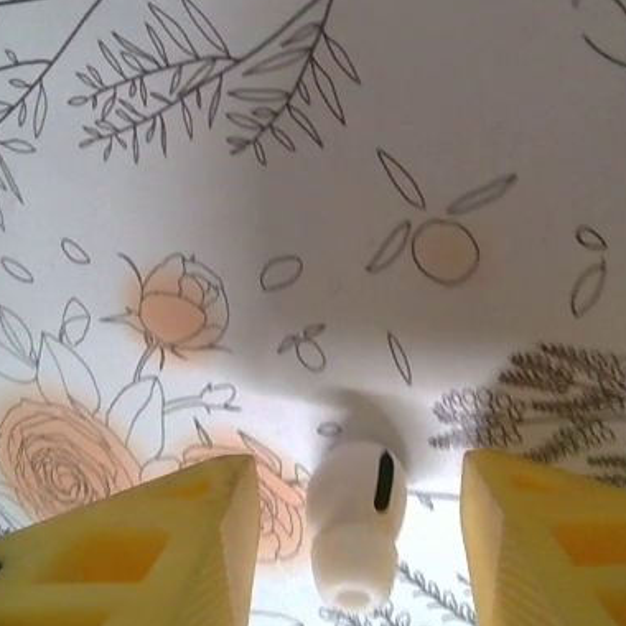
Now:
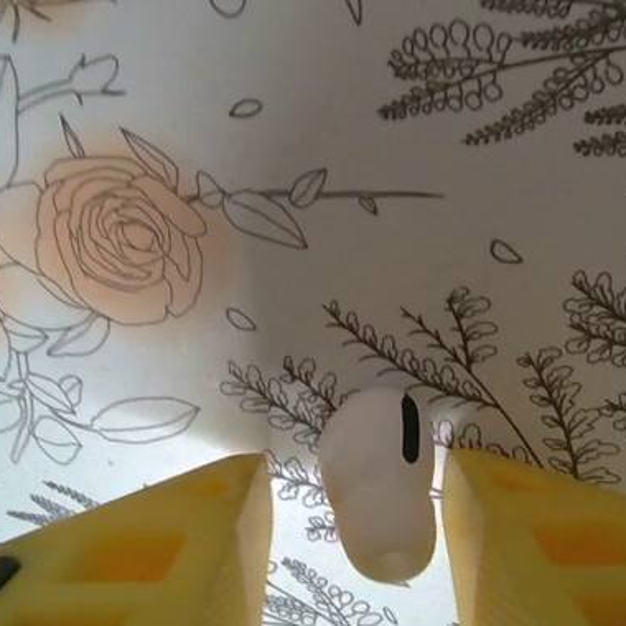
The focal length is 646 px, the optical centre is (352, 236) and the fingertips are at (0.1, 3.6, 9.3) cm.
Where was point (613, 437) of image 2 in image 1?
out of view
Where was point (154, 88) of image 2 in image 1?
[261, 408]
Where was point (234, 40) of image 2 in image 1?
[318, 385]
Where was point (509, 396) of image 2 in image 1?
out of view
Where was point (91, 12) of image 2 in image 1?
[214, 356]
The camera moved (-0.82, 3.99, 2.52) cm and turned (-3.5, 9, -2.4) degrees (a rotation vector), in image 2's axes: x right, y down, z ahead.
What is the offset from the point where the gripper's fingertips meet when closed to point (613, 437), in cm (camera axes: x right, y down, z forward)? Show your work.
Match in image 1: out of view, so can't triangulate
Depth: about 8.4 cm
Right of the camera = (x - centre x) * depth / focal length = (613 - 352) * 8.4 / 646 = 3.4 cm
Down from the camera = (y - centre y) * depth / focal length = (437 - 236) * 8.4 / 646 = 2.6 cm
From the fingertips = (right, down, depth) - fingertips = (3.4, 2.6, 8.4) - (0.1, 3.6, 9.3) = (3.3, -1.0, -0.9) cm
Is that point where the fingertips would close? maybe
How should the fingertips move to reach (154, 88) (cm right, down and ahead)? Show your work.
Match in image 1: (261, 408)
Lens distortion: small
Corrected for the turn = (261, 408) rotated by (3.5, -9, 2.4) degrees = (150, 366)
Disparity in y = 366 - 88 = 278 px
Pixels from centre = 366 - 236 = 130 px
Depth = (focal length * move down - pixels from centre * move ahead) / disparity = (646 * 3.99 - 130 * 2.52) / 278 = (2577.54 - 327.6) / 278 = 2249.94 / 278 = 8.1 cm
Right of the camera = (x - centre x) * depth / focal length = (154 - 352) * 8.1 / 646 = -2.5 cm
Down from the camera = (y - centre y) * depth / focal length = (88 - 236) * 8.1 / 646 = -1.9 cm
From the fingertips = (right, down, depth) - fingertips = (-2.5, -1.9, 8.1) - (0.1, 3.6, 9.3) = (-2.6, -5.5, -1.2) cm
Is that point where the fingertips would close? no
